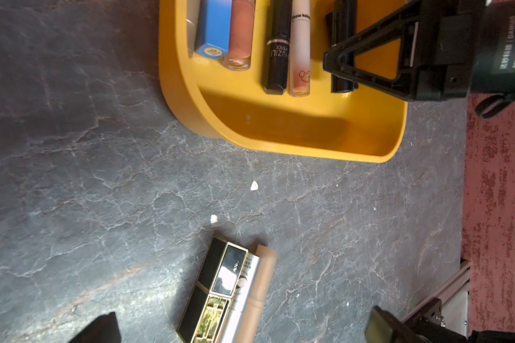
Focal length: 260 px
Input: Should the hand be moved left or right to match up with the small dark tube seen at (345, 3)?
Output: Should be right.
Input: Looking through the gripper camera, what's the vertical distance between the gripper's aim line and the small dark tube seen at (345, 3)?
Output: Nudge it 11.5 centimetres up.
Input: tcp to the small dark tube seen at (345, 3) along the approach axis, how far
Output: About 24.2 centimetres along the axis.
